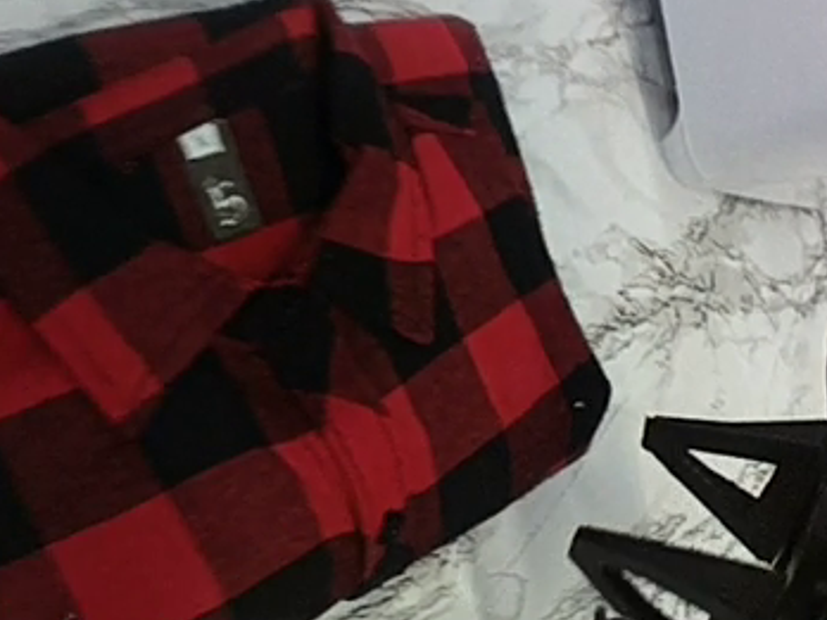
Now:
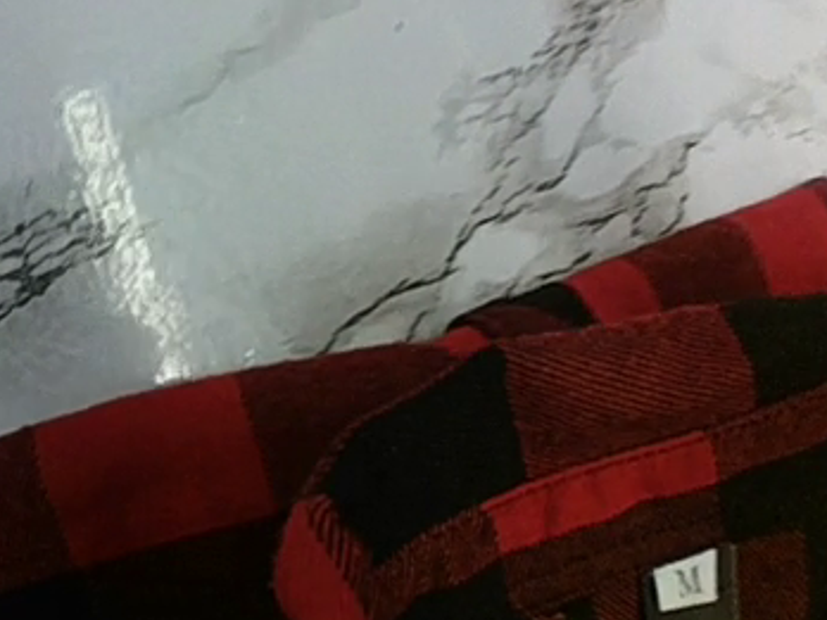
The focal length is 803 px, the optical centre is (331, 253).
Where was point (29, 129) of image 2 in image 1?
hidden
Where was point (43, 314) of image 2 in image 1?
hidden
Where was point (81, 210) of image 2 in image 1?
hidden
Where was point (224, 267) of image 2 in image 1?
hidden
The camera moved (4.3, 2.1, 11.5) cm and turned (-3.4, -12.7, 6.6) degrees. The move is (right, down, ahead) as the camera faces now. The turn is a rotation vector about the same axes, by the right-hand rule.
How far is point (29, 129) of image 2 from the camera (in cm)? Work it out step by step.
Same point in image 1: hidden, so can't triangulate
Estimated depth ≈ 16.3 cm
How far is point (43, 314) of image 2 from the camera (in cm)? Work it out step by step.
Same point in image 1: hidden, so can't triangulate
Estimated depth ≈ 15.9 cm
